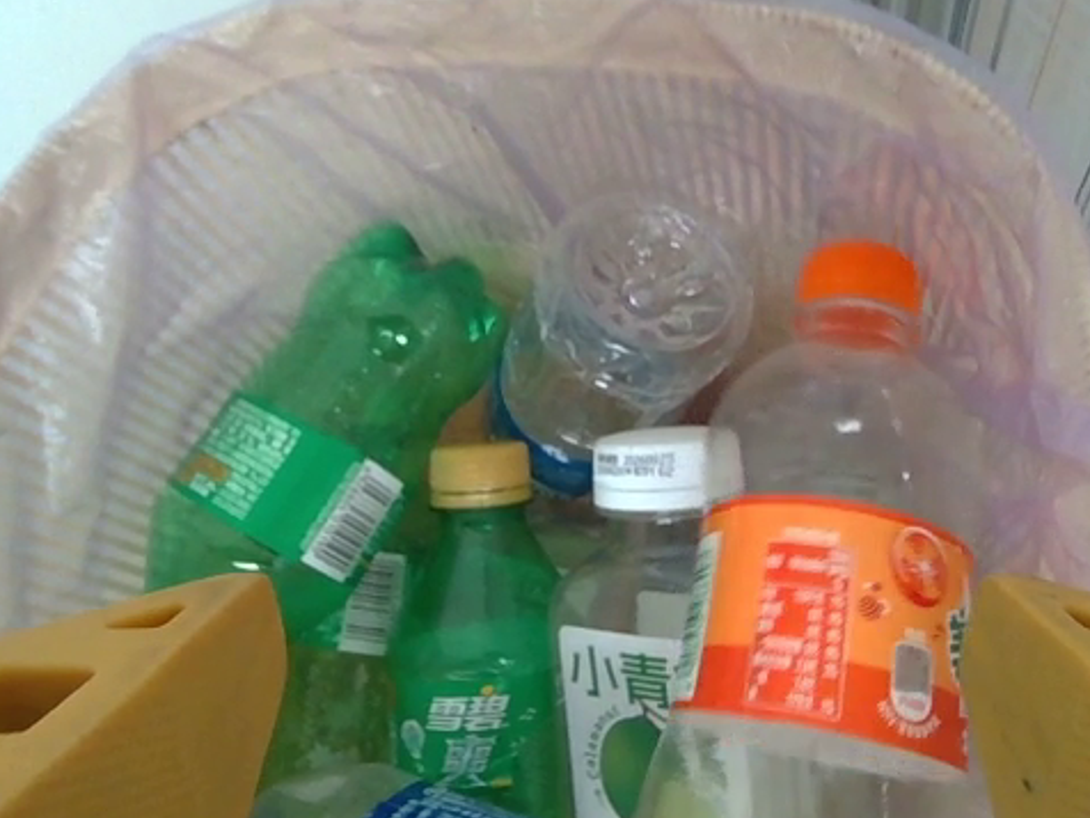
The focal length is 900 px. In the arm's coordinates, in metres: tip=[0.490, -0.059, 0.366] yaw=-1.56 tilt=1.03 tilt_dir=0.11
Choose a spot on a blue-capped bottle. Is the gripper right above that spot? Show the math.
Blue-capped bottle: pixel (637, 310)
Where the gripper would land: (707, 720)
Offset right in the image: about -0.016 m
Offset up in the image: about 0.105 m
Image right, in the arm's axes = (cos(yaw), sin(yaw)) = (cos(-1.56), sin(-1.56)) = (0.011, -1.000)
Image up, in the arm's axes = (-sin(yaw), cos(yaw)) = (1.000, 0.011)
Move = offset right * image right + offset up * image up = -0.016 * (0.011, -1.000) + 0.105 * (1.000, 0.011) = (0.105, 0.017) m
Target = tip + move = (0.490, -0.059) + (0.105, 0.017) = (0.595, -0.042) m
Distance to move = sqrt(0.105^2 + 0.017^2) = 0.106 m
Lined up (within 0.02 m)? 0.106 >= 0.02, so no
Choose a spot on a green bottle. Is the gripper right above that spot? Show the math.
Green bottle: pixel (470, 658)
Where the gripper would land: (707, 720)
Offset right in the image: about -0.071 m
Offset up in the image: about 0.024 m
Image right, in the arm's axes = (cos(yaw), sin(yaw)) = (cos(-1.56), sin(-1.56)) = (0.011, -1.000)
Image up, in the arm's axes = (-sin(yaw), cos(yaw)) = (1.000, 0.011)
Move = offset right * image right + offset up * image up = -0.071 * (0.011, -1.000) + 0.024 * (1.000, 0.011) = (0.023, 0.071) m
Target = tip + move = (0.490, -0.059) + (0.023, 0.071) = (0.513, 0.012) m
Distance to move = sqrt(0.023^2 + 0.071^2) = 0.075 m
Lined up (within 0.02 m)? 0.075 >= 0.02, so no
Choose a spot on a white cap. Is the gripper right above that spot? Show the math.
White cap: pixel (653, 468)
Where the gripper would land: (707, 720)
Offset right in the image: about -0.013 m
Offset up in the image: about 0.062 m
Image right, in the arm's axes = (cos(yaw), sin(yaw)) = (cos(-1.56), sin(-1.56)) = (0.011, -1.000)
Image up, in the arm's axes = (-sin(yaw), cos(yaw)) = (1.000, 0.011)
Move = offset right * image right + offset up * image up = -0.013 * (0.011, -1.000) + 0.062 * (1.000, 0.011) = (0.062, 0.014) m
Target = tip + move = (0.490, -0.059) + (0.062, 0.014) = (0.552, -0.045) m
Distance to move = sqrt(0.062^2 + 0.014^2) = 0.064 m
Lined up (within 0.02 m)? 0.064 >= 0.02, so no
